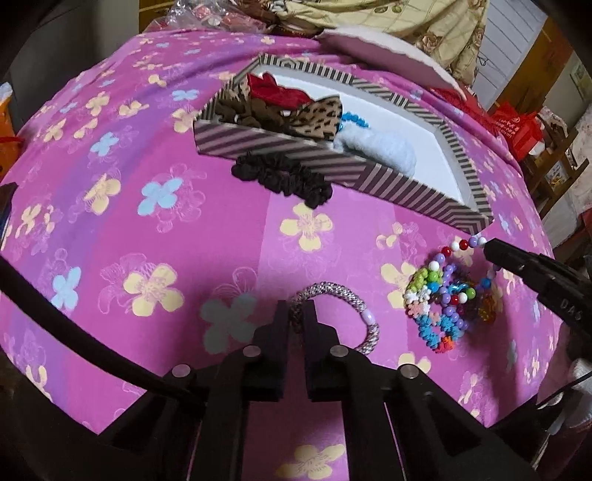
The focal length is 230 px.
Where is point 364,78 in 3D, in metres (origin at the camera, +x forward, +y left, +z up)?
(0.380, -0.149, 0.373)

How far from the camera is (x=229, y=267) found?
5.66 inches

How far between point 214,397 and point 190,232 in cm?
11.9

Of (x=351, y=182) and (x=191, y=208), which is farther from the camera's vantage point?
(x=351, y=182)

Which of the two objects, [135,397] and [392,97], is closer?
[135,397]

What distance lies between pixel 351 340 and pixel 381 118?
307 mm

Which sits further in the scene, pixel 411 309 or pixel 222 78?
pixel 222 78

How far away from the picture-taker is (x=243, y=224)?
0.160 metres

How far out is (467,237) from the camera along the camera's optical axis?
0.718 ft

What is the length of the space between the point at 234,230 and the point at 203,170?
0.067 m

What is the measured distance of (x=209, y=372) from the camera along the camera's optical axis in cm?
7.1

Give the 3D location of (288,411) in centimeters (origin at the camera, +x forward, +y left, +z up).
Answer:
(11.1, 0.5, -9.8)

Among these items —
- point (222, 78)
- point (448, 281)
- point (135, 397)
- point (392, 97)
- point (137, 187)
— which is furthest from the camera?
point (392, 97)

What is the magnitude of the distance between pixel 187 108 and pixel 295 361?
25.8 cm

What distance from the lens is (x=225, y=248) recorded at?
14.9 centimetres

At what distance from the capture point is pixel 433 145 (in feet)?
0.979

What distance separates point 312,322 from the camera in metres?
0.102

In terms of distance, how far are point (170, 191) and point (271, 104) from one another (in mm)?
118

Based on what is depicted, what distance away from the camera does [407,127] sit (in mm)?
298

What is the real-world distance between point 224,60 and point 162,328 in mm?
394

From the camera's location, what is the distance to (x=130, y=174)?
0.154m

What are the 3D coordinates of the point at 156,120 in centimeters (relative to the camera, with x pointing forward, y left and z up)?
(19.3, 15.9, 14.5)

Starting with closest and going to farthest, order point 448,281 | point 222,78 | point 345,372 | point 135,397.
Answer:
point 345,372
point 135,397
point 448,281
point 222,78
